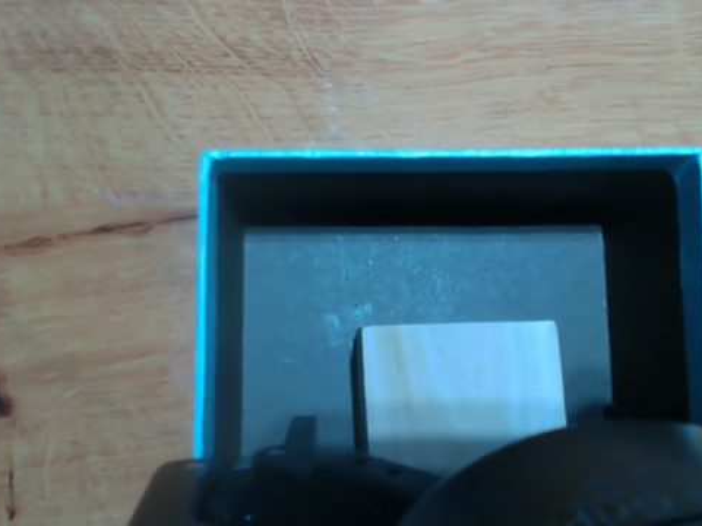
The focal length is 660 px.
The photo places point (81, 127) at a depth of 10.6 inches.
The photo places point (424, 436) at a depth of 7.4 inches.
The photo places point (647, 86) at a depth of 10.9 inches.
